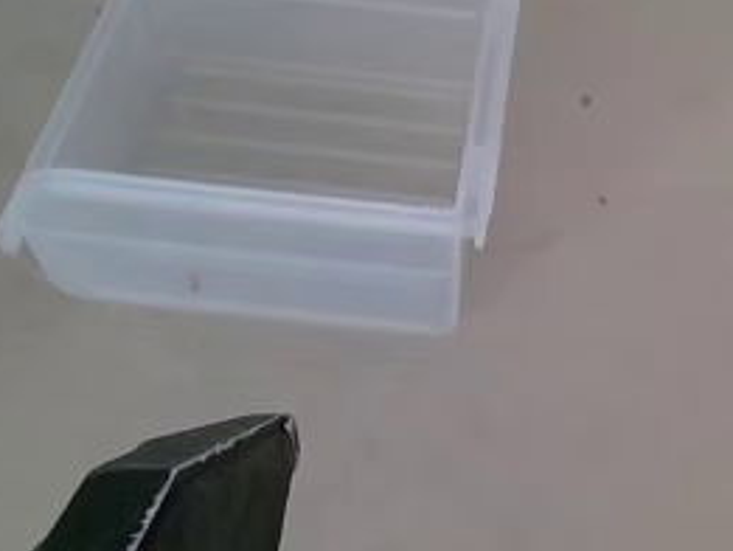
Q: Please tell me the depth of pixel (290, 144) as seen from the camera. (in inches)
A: ~12.0 inches.
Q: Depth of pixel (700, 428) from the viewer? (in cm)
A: ~24.8 centimetres.
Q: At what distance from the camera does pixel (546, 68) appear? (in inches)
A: ~12.9 inches.
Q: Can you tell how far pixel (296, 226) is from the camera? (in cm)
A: ~24.0 centimetres.
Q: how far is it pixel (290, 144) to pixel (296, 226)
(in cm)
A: ~6.9 centimetres.
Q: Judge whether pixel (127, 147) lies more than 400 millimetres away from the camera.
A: No.
